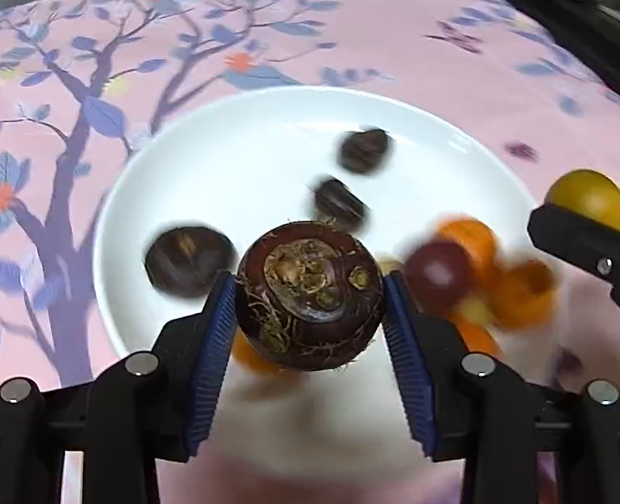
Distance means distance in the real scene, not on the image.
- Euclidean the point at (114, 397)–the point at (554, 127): 40 cm
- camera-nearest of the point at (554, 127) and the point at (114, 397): the point at (114, 397)
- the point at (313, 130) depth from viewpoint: 29 cm
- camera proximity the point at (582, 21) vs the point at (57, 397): the point at (57, 397)
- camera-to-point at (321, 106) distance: 29 cm
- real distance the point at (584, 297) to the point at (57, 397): 28 cm
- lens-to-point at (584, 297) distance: 24 cm
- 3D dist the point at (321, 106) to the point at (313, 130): 2 cm
